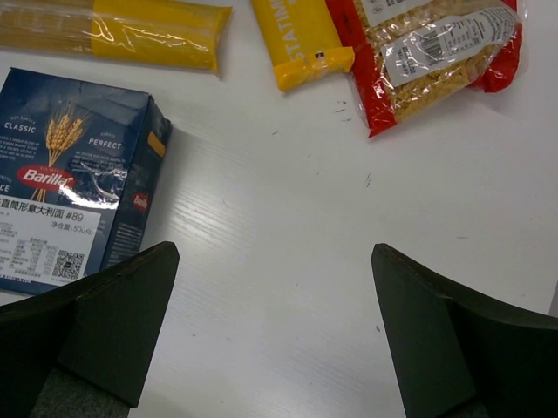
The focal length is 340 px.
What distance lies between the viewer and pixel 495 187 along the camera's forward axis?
0.391 m

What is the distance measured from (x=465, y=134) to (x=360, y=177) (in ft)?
0.458

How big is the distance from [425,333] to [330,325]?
0.274m

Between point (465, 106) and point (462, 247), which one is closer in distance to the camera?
point (462, 247)

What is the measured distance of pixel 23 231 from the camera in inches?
11.35

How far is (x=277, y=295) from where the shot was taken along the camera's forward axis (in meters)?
0.357

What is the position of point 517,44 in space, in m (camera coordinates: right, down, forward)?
(0.250, -0.176, 0.367)

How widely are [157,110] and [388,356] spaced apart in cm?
34.3

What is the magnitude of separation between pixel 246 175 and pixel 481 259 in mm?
276

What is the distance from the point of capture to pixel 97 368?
0.089 metres

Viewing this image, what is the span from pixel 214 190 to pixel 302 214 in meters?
0.099

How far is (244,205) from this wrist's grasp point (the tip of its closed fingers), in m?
0.229

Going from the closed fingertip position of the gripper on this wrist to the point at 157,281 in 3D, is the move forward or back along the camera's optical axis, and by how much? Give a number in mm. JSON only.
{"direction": "back", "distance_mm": 20}

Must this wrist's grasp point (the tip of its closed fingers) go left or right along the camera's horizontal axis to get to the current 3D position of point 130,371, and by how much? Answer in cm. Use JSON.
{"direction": "left", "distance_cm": 4.4}

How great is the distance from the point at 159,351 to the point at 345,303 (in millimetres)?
195

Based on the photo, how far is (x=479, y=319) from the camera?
69mm

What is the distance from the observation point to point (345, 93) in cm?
40.4

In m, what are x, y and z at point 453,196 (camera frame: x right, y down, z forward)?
(0.190, -0.012, 0.386)

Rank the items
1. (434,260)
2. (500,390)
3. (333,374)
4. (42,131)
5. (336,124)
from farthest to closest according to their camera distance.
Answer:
(336,124) > (434,260) > (333,374) > (42,131) > (500,390)

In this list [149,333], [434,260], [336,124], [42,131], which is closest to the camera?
[149,333]

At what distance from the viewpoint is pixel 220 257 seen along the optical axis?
1.187 ft

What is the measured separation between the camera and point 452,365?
0.079m

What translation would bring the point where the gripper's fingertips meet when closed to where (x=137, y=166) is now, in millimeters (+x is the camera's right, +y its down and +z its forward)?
(-133, -56, 168)

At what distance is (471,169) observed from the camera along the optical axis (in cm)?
39.4

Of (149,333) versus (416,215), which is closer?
(149,333)

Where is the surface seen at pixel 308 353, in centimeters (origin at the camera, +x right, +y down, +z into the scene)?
(2.2, 14.9, 34.7)

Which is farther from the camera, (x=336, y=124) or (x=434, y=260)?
(x=336, y=124)
